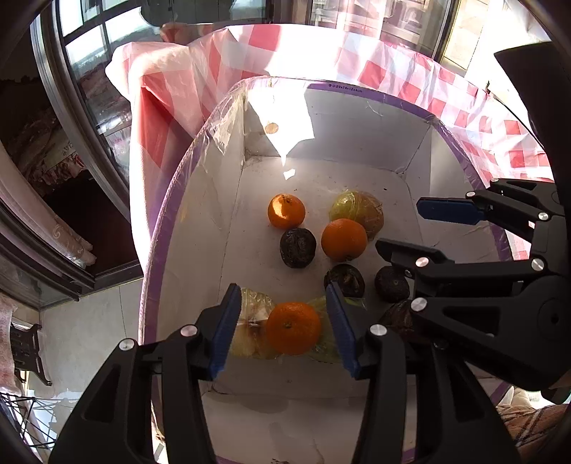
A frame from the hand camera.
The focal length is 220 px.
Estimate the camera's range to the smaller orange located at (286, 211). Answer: 22.0 cm
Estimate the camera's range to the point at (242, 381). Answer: 16.6 cm
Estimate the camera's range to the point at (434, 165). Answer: 22.2 cm
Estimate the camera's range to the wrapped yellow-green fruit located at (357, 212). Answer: 22.4 cm
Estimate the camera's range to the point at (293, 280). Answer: 21.8 cm
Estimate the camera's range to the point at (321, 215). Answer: 25.7 cm
